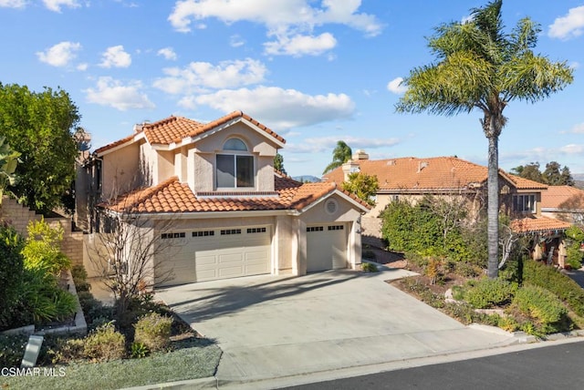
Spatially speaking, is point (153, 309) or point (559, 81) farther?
point (559, 81)

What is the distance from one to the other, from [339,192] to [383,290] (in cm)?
455

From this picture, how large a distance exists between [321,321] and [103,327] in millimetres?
5783

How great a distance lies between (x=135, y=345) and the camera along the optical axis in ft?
27.7

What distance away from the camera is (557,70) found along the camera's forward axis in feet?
45.6

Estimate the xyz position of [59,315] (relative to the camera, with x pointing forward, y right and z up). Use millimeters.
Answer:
(9305, -5014, -2610)

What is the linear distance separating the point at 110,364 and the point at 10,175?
5.74m

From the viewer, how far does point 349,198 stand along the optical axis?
18.5 m

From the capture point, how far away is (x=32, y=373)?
23.9 ft

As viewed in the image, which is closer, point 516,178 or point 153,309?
point 153,309

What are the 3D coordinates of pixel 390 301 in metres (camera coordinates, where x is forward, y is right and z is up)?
(14.52, 3.31, -3.58)

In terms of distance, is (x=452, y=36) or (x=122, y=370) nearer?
(x=122, y=370)

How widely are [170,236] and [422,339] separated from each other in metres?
9.20

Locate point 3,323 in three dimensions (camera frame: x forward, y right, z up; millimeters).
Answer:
(8555, -5733, -2563)

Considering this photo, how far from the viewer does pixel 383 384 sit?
27.4 feet

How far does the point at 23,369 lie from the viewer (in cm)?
734

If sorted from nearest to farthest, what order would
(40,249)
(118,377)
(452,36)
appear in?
(118,377) < (40,249) < (452,36)

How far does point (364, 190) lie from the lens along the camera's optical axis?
82.9ft

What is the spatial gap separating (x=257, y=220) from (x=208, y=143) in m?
3.60

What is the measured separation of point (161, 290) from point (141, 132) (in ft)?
24.2

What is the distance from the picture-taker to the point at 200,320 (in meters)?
11.5

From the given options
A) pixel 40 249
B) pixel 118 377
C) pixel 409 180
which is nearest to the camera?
pixel 118 377

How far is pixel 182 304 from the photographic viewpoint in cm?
1300
